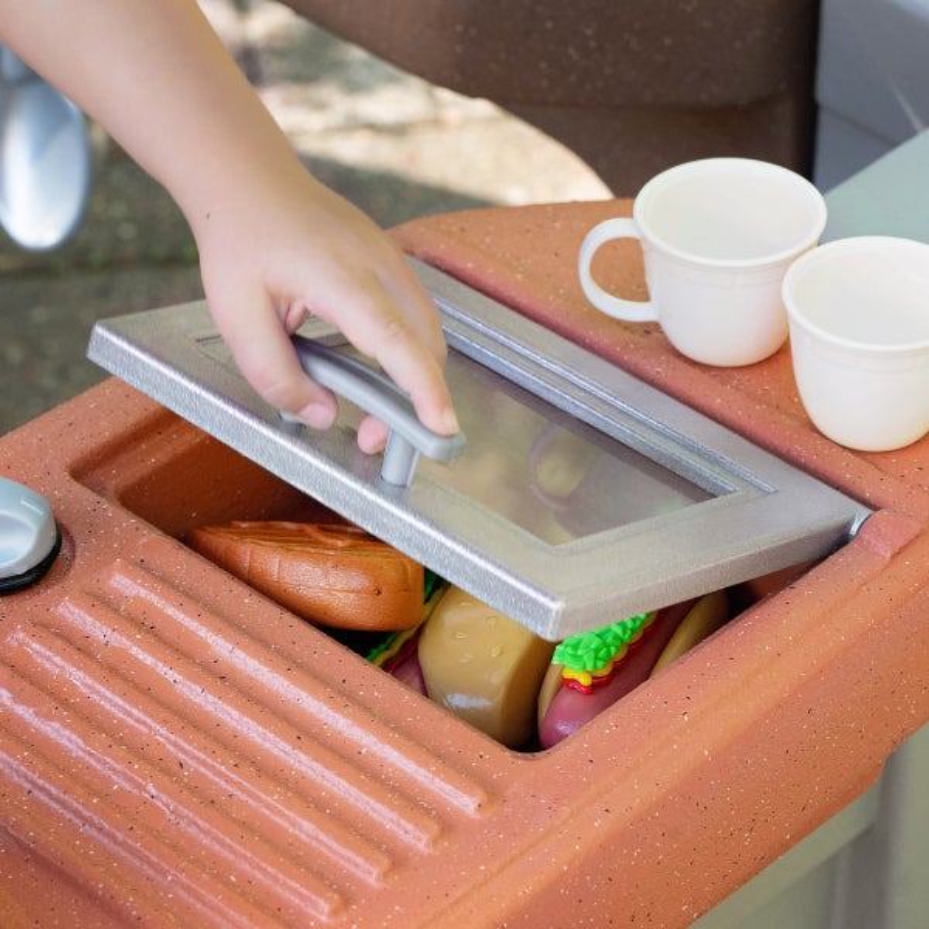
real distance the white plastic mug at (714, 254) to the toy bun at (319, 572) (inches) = 8
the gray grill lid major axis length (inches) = 10
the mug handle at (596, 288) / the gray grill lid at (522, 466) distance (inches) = 4
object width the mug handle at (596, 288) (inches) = 1
